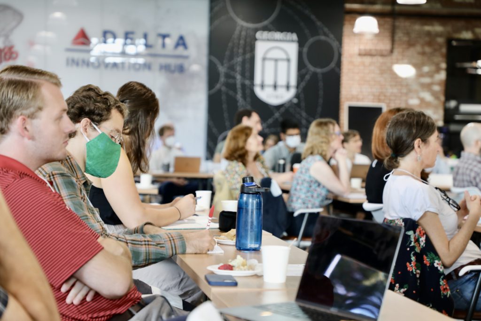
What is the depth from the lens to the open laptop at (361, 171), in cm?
637.9
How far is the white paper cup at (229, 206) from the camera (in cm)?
259.4
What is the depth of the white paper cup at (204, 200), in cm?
316.9
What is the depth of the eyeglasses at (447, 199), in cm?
276.2
